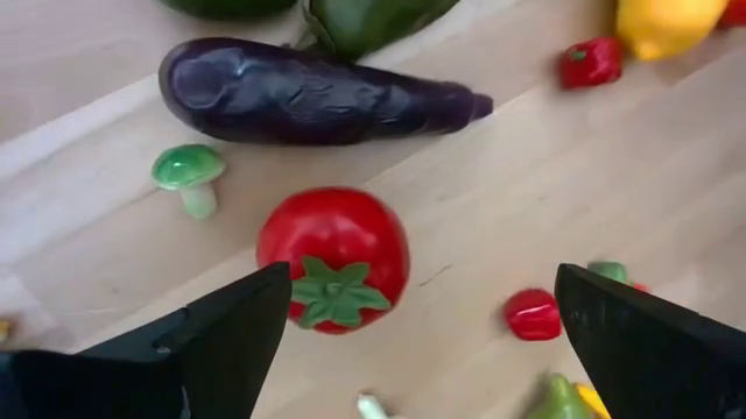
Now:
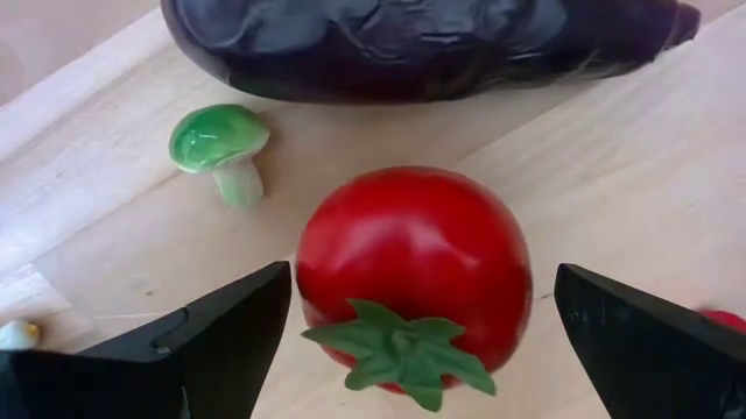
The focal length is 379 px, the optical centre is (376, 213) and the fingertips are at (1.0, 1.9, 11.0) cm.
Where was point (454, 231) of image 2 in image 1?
[363, 223]
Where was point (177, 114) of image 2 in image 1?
[155, 150]
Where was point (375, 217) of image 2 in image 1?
[311, 215]
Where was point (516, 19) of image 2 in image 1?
[381, 100]
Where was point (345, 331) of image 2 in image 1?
[297, 286]
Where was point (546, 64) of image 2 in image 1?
[401, 125]
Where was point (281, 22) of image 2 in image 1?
[242, 96]
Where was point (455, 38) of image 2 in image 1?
[345, 110]
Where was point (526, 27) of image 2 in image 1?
[387, 104]
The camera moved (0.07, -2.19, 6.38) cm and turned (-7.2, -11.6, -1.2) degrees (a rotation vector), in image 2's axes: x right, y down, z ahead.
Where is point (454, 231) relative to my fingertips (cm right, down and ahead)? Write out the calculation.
Match in image 1: (363, 223)
Lens distortion: small
Without the rotation = (363, 223) rotated by (7.2, 11.6, 1.2) degrees = (441, 175)
Shift in y = 175 - 231 = -56 px
Pixels from centre = 175 - 213 = -38 px
Depth = (focal length * move down - pixels from centre * move ahead) / shift = (379 * (-2.19) - (-38) * 6.38) / (-56) = (-830.01 - (-242.44)) / (-56) = -587.57 / (-56) = 10.5 cm
Right of the camera = (x - centre x) * depth / focal length = (454 - 376) * 10.5 / 379 = 2.2 cm
Down from the camera = (y - centre y) * depth / focal length = (231 - 213) * 10.5 / 379 = 0.5 cm
From the fingertips = (right, down, depth) - fingertips = (2.2, 0.5, 10.5) - (1.0, 1.9, 11.0) = (1.2, -1.4, -0.5) cm
Between the fingers? maybe
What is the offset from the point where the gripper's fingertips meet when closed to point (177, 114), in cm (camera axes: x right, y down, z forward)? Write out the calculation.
Match in image 1: (155, 150)
Lens distortion: small
Without the rotation = (155, 150) rotated by (7.2, 11.6, 1.2) degrees = (245, 104)
Shift in x = 245 - 177 = 68 px
Pixels from centre = 245 - 376 = -131 px
Depth = (focal length * move right - pixels from centre * move ahead) / shift = (379 * 0.07 - (-131) * 6.38) / 68 = (26.53 - (-835.78)) / 68 = 862.31 / 68 = 12.7 cm
Right of the camera = (x - centre x) * depth / focal length = (177 - 376) * 12.7 / 379 = -6.7 cm
Down from the camera = (y - centre y) * depth / focal length = (114 - 213) * 12.7 / 379 = -3.3 cm
From the fingertips = (right, down, depth) - fingertips = (-6.7, -3.3, 12.7) - (1.0, 1.9, 11.0) = (-7.7, -5.2, 1.7) cm
Between the fingers? no
